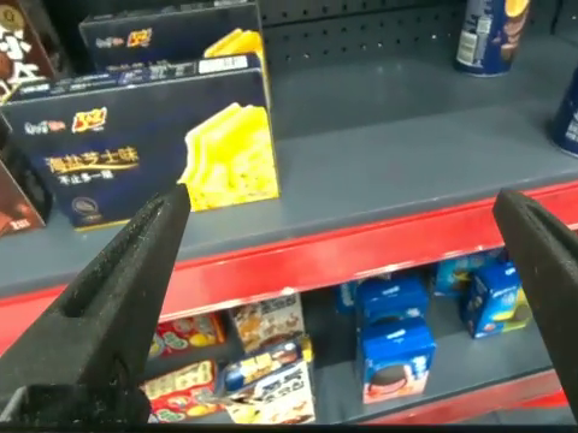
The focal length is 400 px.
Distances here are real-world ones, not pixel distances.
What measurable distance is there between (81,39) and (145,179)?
264mm

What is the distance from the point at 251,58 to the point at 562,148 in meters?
0.289

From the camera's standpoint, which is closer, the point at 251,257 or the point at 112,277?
the point at 112,277

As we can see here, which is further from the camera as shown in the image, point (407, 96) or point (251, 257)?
point (407, 96)

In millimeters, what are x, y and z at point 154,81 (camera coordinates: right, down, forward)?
(-85, -86, 254)

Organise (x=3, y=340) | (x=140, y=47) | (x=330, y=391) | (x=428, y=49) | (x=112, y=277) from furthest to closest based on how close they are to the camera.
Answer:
(x=330, y=391), (x=428, y=49), (x=140, y=47), (x=3, y=340), (x=112, y=277)

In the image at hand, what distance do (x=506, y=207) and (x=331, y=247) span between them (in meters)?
0.185

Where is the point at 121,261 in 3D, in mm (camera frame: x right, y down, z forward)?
(-41, 11, 97)

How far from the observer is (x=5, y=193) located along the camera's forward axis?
294 mm

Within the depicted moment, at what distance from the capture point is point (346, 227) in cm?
30.3

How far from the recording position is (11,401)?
0.206ft

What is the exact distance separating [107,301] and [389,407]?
23.68 inches

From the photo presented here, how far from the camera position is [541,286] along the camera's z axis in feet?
0.319

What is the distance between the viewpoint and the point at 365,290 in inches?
23.66

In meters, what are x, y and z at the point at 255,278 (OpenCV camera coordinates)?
(-0.024, 0.046, 0.293)

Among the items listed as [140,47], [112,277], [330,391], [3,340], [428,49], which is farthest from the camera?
[330,391]

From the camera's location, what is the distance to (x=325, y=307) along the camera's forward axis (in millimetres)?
719

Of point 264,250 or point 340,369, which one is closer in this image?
point 264,250

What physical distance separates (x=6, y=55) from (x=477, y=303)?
677mm

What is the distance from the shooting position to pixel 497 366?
0.613 metres

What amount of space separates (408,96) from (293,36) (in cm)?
16.4

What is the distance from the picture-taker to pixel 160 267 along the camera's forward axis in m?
0.107

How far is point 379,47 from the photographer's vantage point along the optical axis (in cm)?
51.0
